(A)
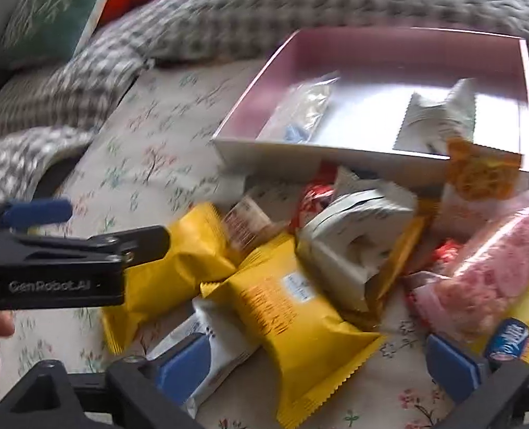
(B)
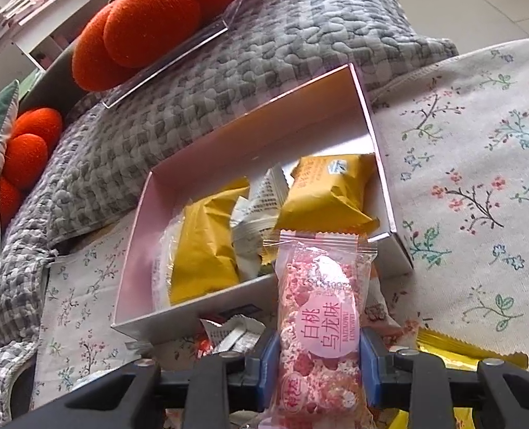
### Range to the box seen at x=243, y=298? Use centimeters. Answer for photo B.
25.5 cm

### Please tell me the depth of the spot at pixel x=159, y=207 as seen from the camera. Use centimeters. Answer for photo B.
42.3 cm

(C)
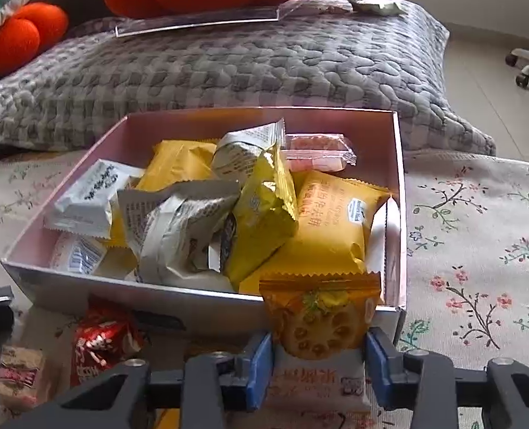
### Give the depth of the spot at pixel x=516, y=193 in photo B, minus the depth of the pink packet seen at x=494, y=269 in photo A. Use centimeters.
5.4 cm

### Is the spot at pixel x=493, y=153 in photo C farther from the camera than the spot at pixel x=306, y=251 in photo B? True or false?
True

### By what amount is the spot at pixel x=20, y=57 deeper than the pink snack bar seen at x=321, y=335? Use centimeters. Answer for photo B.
102.4 cm

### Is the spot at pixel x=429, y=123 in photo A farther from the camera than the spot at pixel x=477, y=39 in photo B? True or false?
False

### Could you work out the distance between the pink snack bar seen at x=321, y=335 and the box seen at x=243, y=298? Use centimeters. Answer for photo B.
13.4 cm

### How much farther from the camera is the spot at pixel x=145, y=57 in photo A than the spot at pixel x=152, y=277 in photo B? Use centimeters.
18.4 cm

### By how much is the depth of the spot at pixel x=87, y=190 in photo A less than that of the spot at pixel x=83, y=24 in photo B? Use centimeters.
135.6 cm

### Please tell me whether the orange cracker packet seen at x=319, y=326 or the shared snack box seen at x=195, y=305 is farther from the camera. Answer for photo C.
The shared snack box

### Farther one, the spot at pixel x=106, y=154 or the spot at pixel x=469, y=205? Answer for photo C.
The spot at pixel x=106, y=154

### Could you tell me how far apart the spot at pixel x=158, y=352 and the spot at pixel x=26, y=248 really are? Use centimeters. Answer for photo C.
12.9 cm

